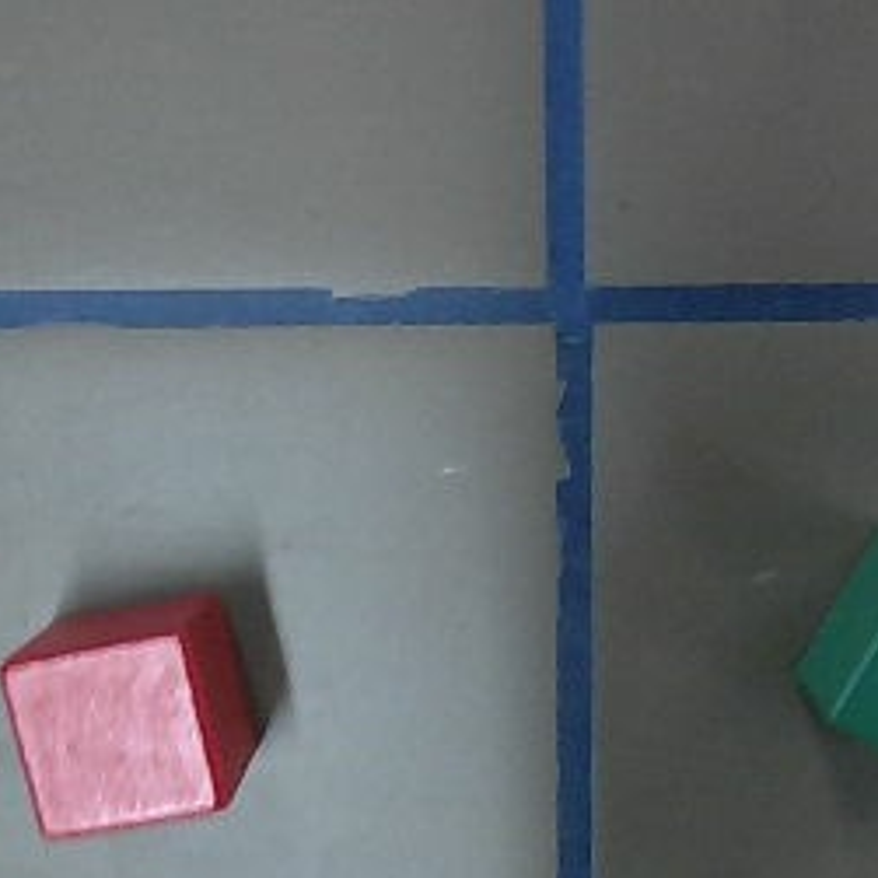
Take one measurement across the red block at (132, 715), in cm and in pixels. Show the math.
Real size ≈ 6.2 cm
Edge pixels: (19, 738), (246, 693)
Size in pixels = √((246 − 19)² + (738 − 693)²) = 231 px
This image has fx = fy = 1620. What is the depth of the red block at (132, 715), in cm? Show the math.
Distance from the camera = focal length × real size / size in pixels = 1620 × 6.2 / 231 = 43.5 cm
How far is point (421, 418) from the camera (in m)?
0.432
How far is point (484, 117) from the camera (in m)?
0.415
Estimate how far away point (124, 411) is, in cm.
43.4
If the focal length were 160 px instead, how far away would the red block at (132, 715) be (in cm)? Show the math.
Distance from the camera = focal length × real size / size in pixels = 160 × 6.2 / 231 = 4.3 cm
